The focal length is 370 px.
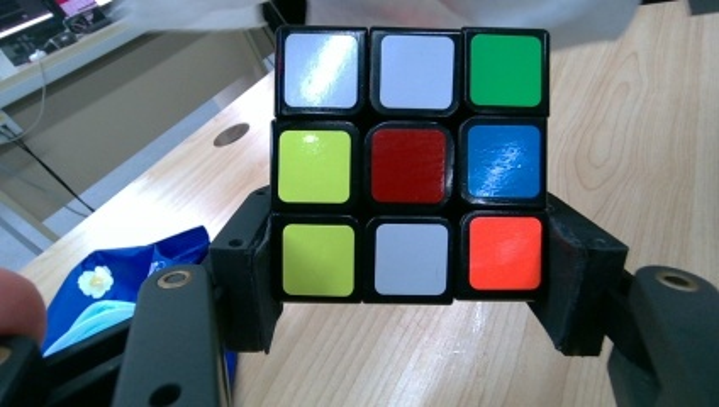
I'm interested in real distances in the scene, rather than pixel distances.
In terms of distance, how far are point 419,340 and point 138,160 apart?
157.0 centimetres

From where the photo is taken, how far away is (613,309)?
2.75 inches

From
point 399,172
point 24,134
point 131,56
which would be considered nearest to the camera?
point 399,172

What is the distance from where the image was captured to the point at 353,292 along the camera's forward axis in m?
0.082

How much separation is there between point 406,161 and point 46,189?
1565mm

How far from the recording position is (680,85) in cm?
26.0

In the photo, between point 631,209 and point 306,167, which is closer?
point 306,167

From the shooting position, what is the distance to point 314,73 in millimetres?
79

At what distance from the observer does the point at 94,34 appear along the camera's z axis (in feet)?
4.291

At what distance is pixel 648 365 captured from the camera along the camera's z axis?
61 millimetres

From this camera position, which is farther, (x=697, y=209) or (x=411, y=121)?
(x=697, y=209)

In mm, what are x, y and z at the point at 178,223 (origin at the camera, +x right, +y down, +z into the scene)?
(-168, 18, 342)

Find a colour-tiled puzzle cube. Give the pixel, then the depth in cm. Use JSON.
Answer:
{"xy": [411, 161], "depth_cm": 8.0}

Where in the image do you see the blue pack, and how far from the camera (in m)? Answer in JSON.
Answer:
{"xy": [119, 280], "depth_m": 0.245}

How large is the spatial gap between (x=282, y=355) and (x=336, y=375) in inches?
1.43

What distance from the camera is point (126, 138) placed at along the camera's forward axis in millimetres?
1400

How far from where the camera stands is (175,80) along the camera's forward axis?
1.521 metres

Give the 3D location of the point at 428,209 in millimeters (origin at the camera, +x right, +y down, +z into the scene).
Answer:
(15, 1, 81)

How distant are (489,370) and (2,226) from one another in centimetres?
172.3
